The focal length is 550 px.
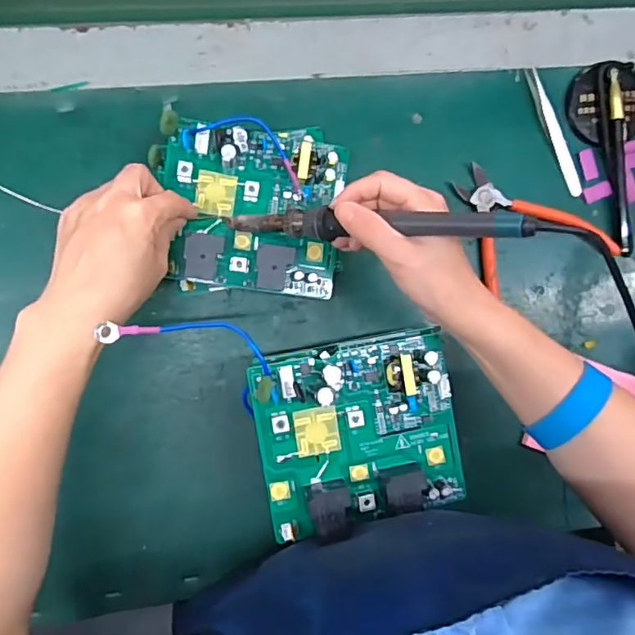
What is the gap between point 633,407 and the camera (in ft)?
1.050

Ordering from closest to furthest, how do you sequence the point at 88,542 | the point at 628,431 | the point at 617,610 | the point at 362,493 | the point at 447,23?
the point at 617,610 < the point at 628,431 < the point at 362,493 < the point at 88,542 < the point at 447,23

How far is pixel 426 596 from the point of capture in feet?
0.712

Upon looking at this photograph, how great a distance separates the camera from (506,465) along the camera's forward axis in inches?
18.70

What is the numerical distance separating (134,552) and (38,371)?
0.191 meters

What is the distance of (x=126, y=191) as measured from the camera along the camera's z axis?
13.00 inches

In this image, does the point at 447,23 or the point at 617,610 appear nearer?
the point at 617,610

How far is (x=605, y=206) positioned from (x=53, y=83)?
455 mm

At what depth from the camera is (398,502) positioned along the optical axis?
13.68 inches

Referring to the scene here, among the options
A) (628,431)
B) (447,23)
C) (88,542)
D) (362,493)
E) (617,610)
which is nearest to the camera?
(617,610)

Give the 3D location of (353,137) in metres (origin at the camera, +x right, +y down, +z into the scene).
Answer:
(0.029, -0.144, 0.441)

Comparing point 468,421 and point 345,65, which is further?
point 468,421

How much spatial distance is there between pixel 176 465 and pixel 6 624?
15.9 cm

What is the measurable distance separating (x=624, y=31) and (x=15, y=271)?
536 mm

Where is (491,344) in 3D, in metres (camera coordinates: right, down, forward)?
(0.103, 0.016, 0.325)

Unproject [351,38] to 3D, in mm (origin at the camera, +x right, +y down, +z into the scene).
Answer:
(27, -224, 442)

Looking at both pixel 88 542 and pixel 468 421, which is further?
pixel 468 421

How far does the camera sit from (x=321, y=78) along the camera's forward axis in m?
0.439

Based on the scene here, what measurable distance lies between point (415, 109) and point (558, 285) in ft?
0.630

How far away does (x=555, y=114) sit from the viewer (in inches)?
18.07

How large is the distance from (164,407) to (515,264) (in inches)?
12.11

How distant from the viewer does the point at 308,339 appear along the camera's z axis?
1.444ft

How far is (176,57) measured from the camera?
1.387 ft
